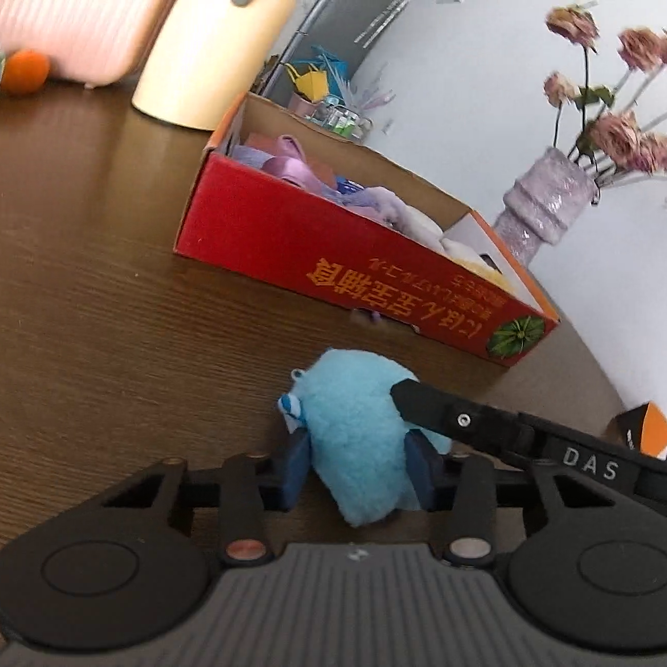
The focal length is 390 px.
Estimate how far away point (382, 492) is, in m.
0.139
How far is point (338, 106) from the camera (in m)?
1.923
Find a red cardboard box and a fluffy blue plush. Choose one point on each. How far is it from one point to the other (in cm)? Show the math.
Red cardboard box: pixel (249, 223), depth ~ 20.5 cm
Fluffy blue plush: pixel (346, 408), depth ~ 15.0 cm
Offset in the image plane ~ 11.0 cm
Depth offset = 20.5 - 15.0 = 5.5 cm
Straight-line distance = sqrt(offset in the image plane**2 + depth offset**2) = sqrt(11.0**2 + 5.5**2) = 12.3 cm
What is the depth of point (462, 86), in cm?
127.5
